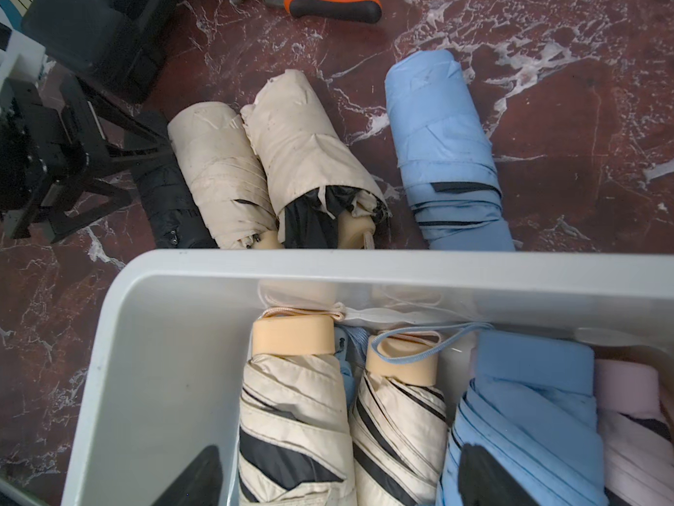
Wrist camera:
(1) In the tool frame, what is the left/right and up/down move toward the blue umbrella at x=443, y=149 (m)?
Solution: 0.069 m right; 0.059 m up.
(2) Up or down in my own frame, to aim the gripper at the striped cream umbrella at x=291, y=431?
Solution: Down.
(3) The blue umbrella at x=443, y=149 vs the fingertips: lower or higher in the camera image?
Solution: Higher.
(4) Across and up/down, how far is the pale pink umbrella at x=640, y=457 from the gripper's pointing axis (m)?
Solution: 0.137 m right; 0.049 m down.
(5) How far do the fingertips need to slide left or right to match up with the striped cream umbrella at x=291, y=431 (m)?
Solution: 0.029 m left.
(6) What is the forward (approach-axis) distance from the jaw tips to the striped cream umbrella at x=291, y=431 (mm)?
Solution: 65 mm.
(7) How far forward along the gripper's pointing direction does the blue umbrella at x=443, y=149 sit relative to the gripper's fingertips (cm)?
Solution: 18.0 cm.
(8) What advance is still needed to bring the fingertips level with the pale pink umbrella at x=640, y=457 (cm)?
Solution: 3.8 cm.
